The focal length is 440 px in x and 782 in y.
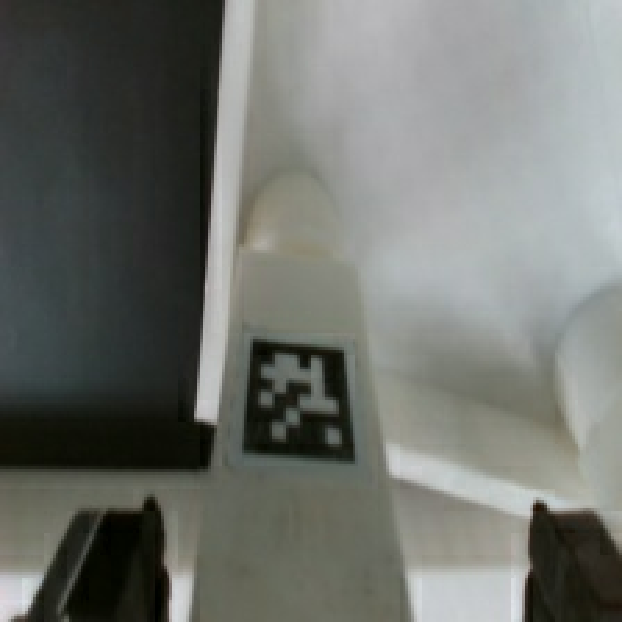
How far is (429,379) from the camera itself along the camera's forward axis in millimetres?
162

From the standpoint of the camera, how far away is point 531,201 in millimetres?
146

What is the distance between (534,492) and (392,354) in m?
0.053

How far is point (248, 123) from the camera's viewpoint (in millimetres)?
135

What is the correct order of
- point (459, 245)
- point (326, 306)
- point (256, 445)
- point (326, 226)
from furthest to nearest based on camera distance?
point (459, 245), point (326, 226), point (326, 306), point (256, 445)

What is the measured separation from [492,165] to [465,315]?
3.1 cm

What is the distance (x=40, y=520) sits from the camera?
6.12 inches

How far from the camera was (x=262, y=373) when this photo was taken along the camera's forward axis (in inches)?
3.35

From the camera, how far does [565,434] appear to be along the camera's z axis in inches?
6.54

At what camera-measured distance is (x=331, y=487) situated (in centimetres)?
7.2

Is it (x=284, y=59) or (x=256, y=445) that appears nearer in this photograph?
(x=256, y=445)

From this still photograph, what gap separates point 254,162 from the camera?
138 mm

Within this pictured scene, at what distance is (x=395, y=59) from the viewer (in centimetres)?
13.3

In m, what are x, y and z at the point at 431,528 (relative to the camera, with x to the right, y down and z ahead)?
(0.044, 0.047, 0.165)

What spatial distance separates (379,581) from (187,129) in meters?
0.105

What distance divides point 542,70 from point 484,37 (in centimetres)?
2.0

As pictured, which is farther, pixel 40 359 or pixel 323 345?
pixel 40 359

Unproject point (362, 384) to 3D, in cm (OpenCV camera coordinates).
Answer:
(0.9, 0.9, 8.6)

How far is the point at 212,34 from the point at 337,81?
3.8 centimetres

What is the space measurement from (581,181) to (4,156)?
0.187 metres

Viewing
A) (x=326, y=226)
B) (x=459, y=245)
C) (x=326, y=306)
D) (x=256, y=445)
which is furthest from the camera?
(x=459, y=245)

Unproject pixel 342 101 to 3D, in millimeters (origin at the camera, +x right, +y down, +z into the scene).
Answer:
(8, -36, 136)

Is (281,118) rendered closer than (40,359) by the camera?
Yes
